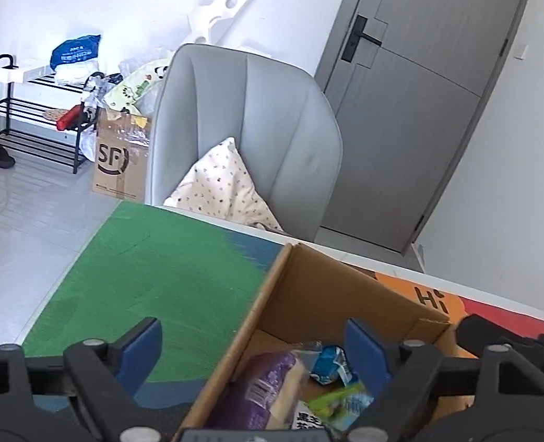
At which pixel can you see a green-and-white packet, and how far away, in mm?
[338, 407], 250 mm

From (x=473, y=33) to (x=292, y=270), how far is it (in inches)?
73.38

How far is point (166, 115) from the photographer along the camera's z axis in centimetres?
67.2

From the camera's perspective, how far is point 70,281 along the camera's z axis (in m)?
0.318

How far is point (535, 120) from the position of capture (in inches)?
51.96

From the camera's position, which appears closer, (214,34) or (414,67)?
(214,34)

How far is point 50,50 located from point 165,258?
188.8 cm

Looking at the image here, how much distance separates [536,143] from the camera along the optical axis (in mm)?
1293

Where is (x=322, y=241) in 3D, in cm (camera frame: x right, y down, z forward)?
(26.2, 10.5, 201.6)

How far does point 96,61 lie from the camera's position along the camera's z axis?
5.468ft

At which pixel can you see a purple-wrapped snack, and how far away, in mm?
(254, 386), 234 mm

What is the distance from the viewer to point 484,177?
5.312 ft

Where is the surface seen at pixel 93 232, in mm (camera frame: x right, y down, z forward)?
(-731, 44, 1479)

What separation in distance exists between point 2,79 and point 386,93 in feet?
6.211

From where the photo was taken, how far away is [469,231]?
1642 millimetres

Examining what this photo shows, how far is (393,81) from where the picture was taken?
1718 mm

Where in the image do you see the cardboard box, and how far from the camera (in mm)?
(327,295), 307 mm

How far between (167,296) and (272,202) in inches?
23.90

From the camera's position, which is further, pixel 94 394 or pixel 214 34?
pixel 214 34

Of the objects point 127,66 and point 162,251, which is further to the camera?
point 127,66
